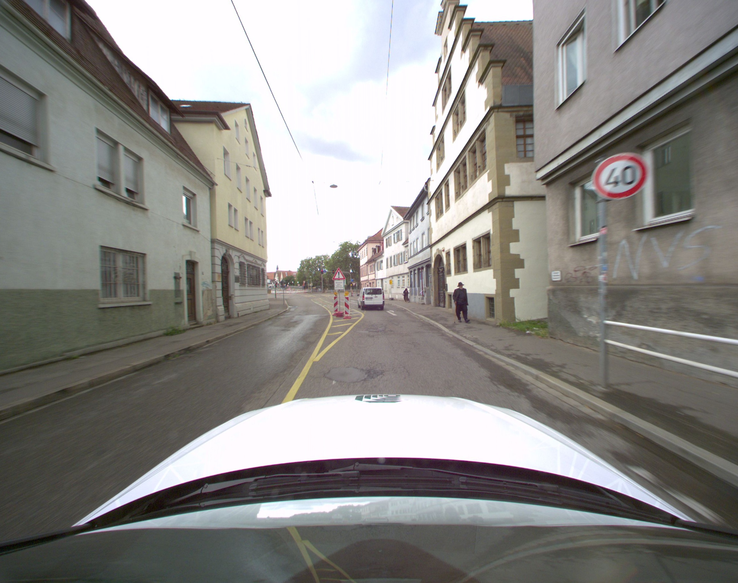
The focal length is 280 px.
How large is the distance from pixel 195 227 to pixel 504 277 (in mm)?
13551

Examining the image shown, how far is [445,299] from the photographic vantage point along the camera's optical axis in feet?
57.9

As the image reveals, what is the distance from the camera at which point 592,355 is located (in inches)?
218

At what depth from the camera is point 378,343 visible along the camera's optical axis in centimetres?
817

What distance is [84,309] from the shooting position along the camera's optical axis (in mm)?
7062

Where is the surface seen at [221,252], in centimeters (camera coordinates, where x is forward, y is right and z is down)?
(1575, -868, -209)

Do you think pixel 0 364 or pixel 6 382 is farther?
pixel 0 364

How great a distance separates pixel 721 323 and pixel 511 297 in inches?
255

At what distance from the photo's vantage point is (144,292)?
9.39 m

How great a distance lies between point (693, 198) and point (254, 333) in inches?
476

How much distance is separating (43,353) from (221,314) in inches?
358

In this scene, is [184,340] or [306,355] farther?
[184,340]

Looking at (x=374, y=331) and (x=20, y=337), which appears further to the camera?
(x=374, y=331)

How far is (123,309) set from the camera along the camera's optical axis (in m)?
8.32

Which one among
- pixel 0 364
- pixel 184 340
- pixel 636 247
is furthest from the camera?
pixel 184 340

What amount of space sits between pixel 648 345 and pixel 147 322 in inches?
518

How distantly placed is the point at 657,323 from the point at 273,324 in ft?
45.6

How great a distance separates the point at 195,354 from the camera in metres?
7.66

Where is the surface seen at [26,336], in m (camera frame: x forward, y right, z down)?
(5.75, -7.25, 0.97)

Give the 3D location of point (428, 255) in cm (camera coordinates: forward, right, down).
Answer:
(2302, 449, -280)

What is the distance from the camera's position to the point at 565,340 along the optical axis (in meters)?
6.76

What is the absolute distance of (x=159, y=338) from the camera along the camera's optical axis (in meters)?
9.53

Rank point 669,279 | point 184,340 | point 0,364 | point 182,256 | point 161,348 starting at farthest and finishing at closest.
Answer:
point 182,256 → point 184,340 → point 161,348 → point 0,364 → point 669,279
